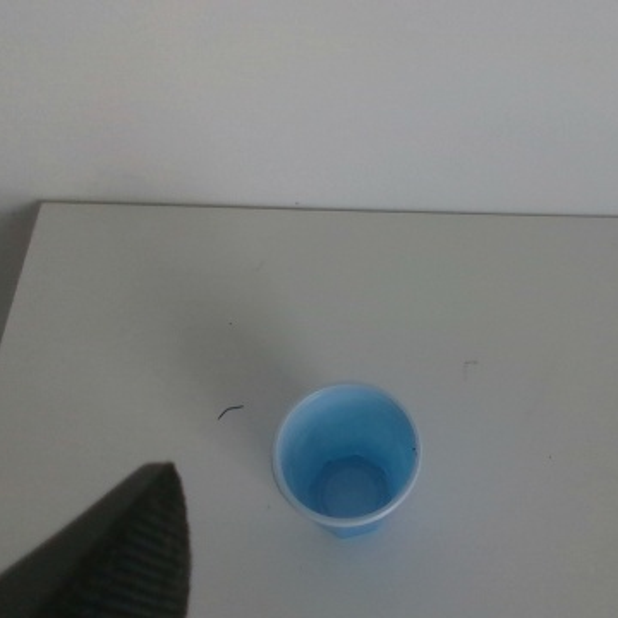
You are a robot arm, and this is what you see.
Is 50 centimeters more than the distance from the fingertips to the cup at column 349, row 454? Yes or no?
Yes.

